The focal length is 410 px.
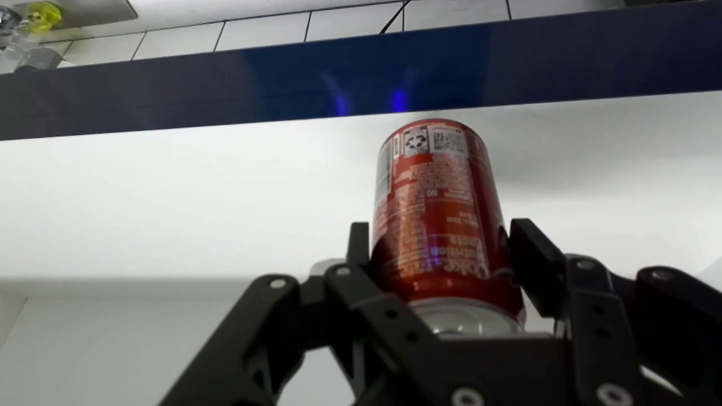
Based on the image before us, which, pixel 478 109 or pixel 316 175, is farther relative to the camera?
pixel 316 175

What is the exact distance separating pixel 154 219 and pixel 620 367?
36.2cm

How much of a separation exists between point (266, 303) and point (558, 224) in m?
0.276

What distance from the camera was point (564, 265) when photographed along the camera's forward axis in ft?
0.406

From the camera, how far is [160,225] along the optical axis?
0.369 metres

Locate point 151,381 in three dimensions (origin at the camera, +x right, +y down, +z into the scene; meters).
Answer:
(-0.254, 0.218, 0.490)

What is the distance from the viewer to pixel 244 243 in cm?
38.8

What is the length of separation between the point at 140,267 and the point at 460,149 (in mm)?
420

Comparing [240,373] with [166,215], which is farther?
[166,215]

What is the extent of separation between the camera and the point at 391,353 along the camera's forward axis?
8.2 cm

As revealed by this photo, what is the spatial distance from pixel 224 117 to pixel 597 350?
23.1 cm

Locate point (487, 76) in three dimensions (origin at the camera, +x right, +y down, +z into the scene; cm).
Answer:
(7.0, -7.0, 23.6)

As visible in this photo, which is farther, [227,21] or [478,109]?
[227,21]

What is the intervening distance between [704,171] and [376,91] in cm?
21.1

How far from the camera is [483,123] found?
0.233 meters

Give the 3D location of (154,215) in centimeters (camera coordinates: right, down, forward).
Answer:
(-17.9, 1.4, 35.0)

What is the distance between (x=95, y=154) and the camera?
0.923 feet

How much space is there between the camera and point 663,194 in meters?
0.279

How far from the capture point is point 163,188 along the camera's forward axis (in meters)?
0.313

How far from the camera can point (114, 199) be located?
332mm

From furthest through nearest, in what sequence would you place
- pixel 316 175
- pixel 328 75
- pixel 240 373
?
1. pixel 316 175
2. pixel 328 75
3. pixel 240 373

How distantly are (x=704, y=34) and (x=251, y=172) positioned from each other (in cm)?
28.3

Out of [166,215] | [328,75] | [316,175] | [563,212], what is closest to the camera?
[328,75]
